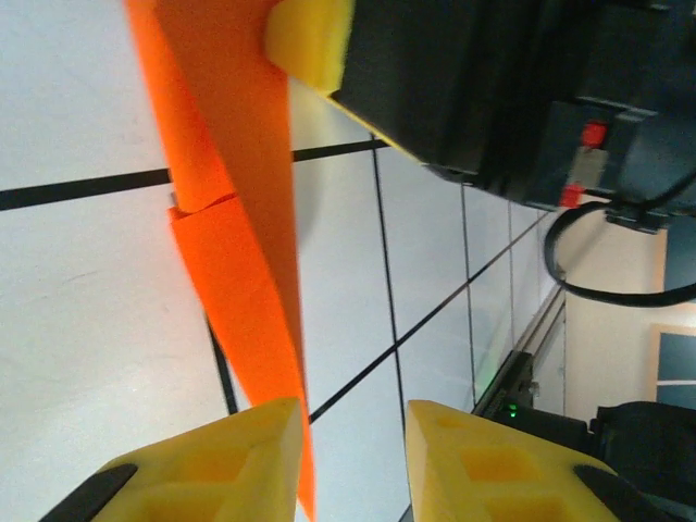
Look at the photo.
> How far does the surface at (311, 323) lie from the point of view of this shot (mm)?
That's 167 mm.
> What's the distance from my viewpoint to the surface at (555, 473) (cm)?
Somewhere near 6 cm.
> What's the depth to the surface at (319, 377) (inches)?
That's 7 in.
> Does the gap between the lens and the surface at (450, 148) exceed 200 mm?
nope
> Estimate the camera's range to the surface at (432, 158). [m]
About 0.12 m.
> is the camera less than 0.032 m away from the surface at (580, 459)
nope
